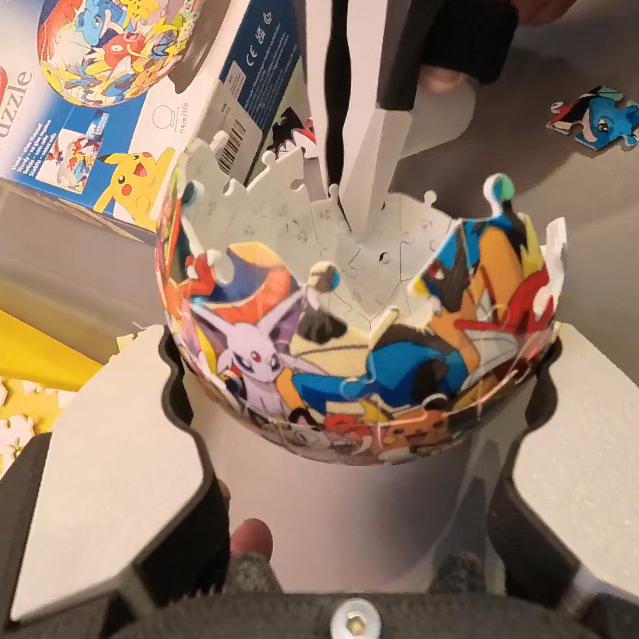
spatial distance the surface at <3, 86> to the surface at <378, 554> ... 337 mm
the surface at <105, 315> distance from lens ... 278 mm
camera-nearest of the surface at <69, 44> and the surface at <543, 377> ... the surface at <543, 377>
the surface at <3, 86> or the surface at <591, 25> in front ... the surface at <591, 25>
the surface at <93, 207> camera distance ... 227 mm
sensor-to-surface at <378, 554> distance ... 182 mm
